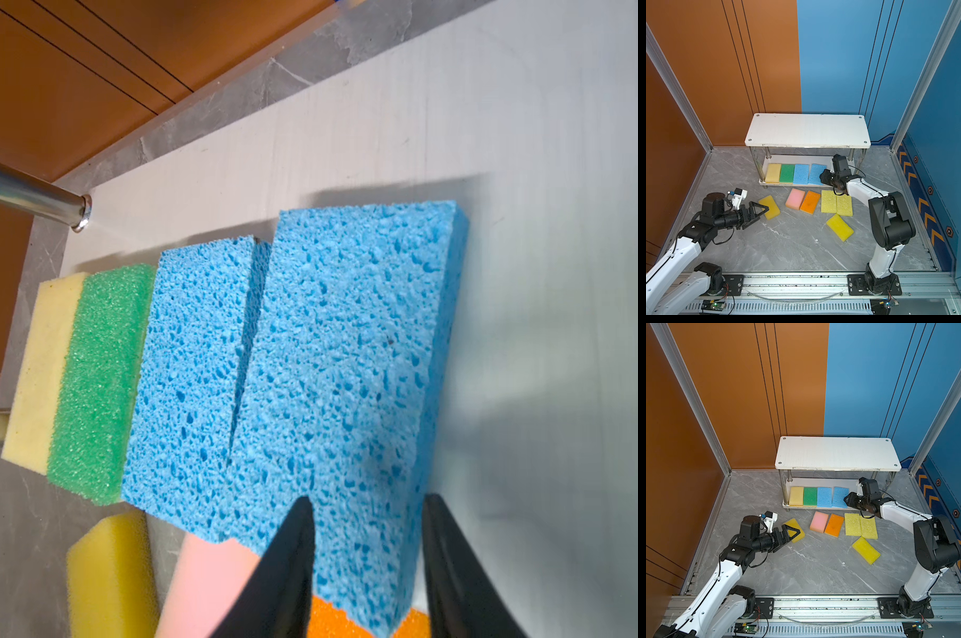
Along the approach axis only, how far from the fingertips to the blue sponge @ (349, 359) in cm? ~4 cm
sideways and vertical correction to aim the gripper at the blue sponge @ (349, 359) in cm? left by 0 cm / up by 2 cm
